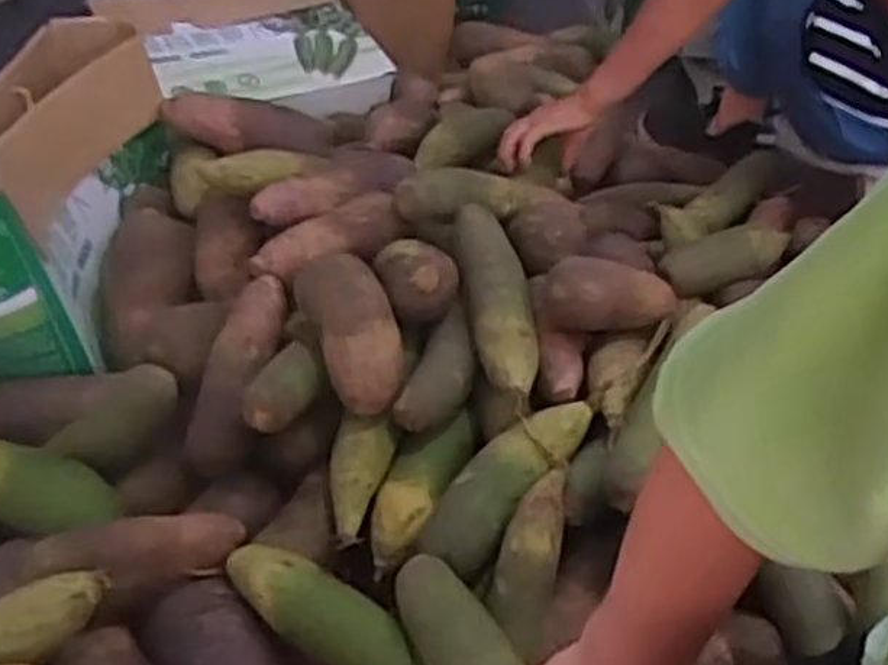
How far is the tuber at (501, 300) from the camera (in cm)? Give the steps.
Endpoints: (476, 202), (517, 395)
True size ≈ 17.7 cm
Size in the image = sqrt((517 - 476)^2 + (395 - 202)^2) = 197 px
Focal length ≈ 990 px
Distance from the camera = focal length * true size / size in the image = 990 * 17.7 / 197 = 88.9 cm
